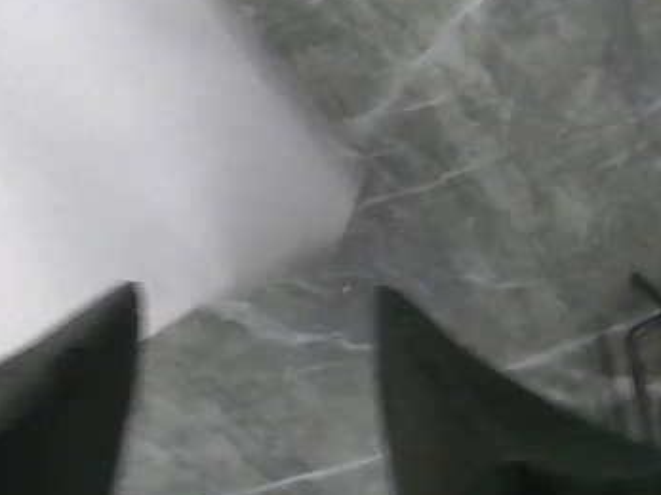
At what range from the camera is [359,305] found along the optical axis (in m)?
0.234

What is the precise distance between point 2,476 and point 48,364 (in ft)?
0.069

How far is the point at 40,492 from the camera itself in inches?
3.64

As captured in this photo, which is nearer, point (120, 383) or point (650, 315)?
point (120, 383)

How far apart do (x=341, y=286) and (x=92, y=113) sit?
89mm

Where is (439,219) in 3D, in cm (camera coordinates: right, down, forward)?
(3.2, -0.8, 22.4)

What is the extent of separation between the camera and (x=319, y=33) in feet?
0.623

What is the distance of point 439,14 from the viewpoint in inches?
7.62

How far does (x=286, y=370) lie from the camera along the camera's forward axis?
0.788 ft

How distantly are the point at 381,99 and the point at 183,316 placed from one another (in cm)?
8.6

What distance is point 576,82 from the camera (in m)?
0.211

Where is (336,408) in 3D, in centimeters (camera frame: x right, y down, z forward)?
(0.2, 5.3, 25.2)

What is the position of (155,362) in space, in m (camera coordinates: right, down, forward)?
(-0.054, 0.035, 0.229)

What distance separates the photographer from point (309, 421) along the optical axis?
0.253m

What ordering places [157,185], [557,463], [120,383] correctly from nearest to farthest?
[557,463] < [120,383] < [157,185]

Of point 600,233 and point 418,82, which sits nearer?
point 418,82

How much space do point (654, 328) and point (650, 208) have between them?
0.157 feet

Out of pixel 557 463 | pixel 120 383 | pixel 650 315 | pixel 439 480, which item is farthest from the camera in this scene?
pixel 650 315

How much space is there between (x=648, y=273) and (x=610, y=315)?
18mm

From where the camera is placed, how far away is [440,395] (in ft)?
0.311

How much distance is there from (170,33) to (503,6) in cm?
8.7

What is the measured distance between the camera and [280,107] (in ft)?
0.648

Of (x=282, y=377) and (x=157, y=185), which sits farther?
(x=282, y=377)
